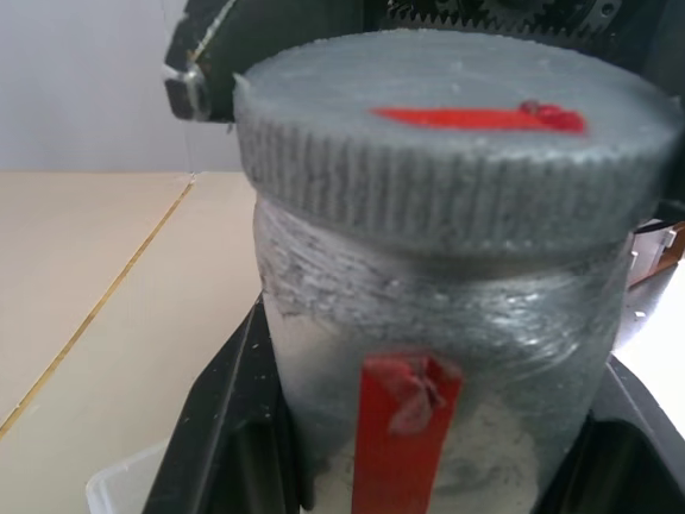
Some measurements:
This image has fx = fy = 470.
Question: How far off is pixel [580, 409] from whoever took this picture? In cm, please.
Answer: 5.9cm

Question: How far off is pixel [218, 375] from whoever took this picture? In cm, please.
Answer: 6.6cm

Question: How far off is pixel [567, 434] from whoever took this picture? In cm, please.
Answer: 6.0cm

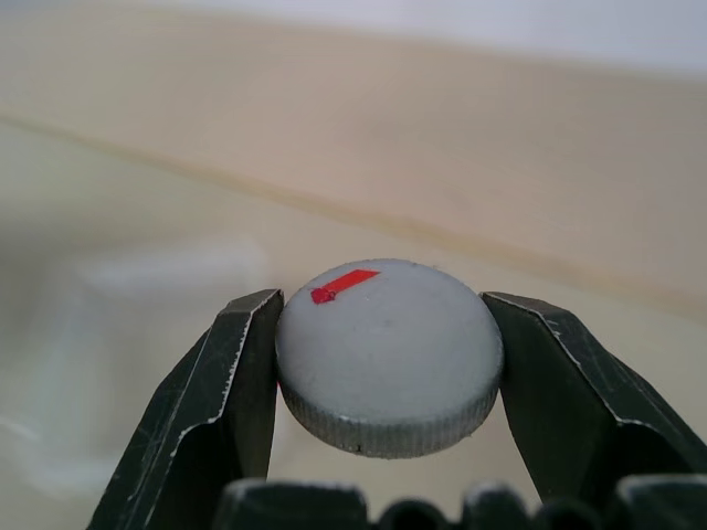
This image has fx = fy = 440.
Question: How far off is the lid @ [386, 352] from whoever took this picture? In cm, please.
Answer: 8.4cm

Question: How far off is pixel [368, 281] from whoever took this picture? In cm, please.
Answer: 10.1cm

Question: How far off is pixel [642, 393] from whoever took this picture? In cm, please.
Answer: 6.3cm

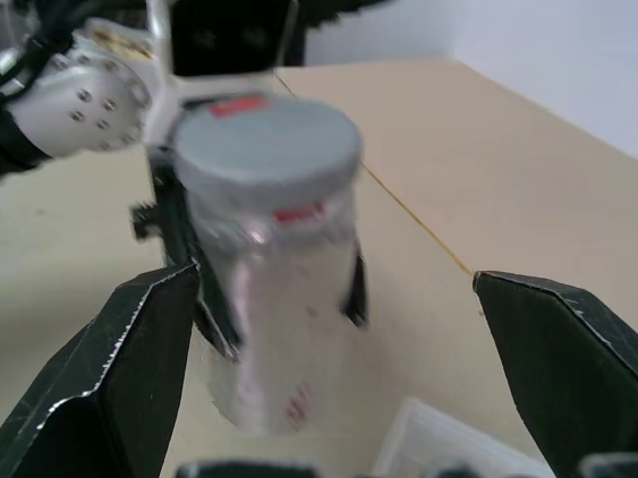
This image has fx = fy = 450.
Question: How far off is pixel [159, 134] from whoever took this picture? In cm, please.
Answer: 18.6cm

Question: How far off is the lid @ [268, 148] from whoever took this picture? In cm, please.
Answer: 11.7cm

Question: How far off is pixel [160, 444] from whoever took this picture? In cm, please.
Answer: 7.6cm

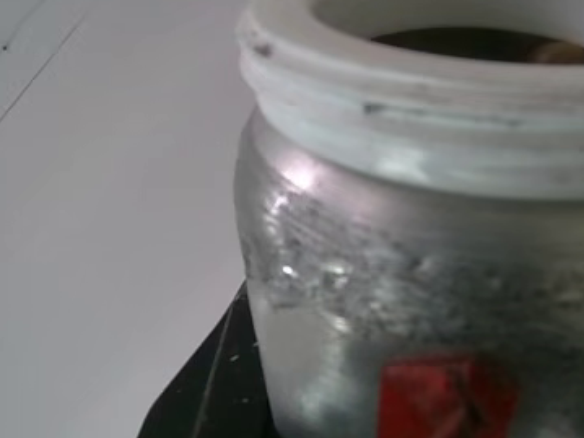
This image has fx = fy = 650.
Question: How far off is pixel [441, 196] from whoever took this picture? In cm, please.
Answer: 5.1cm

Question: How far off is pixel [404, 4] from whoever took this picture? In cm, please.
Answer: 6.4cm

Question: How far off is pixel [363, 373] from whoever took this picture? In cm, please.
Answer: 5.5cm

